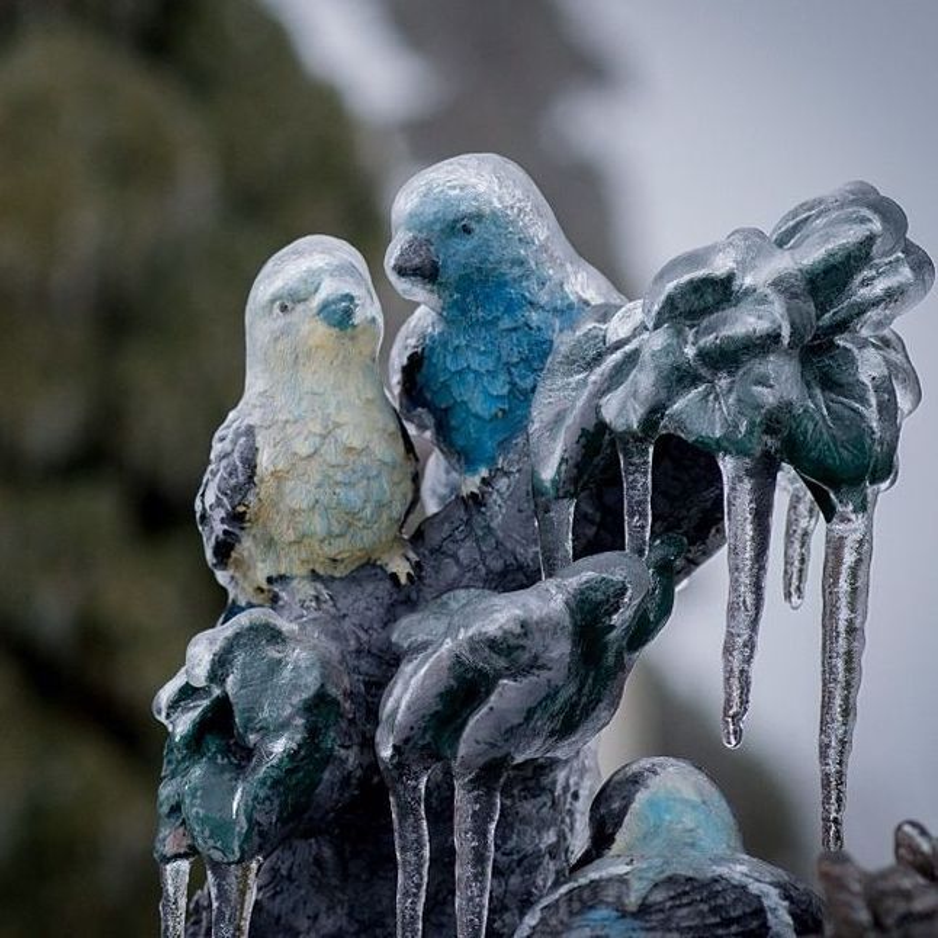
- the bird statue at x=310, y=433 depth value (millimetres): 665
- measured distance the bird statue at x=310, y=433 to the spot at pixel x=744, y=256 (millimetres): 135
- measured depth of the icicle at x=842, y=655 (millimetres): 620
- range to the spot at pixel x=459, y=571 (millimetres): 679
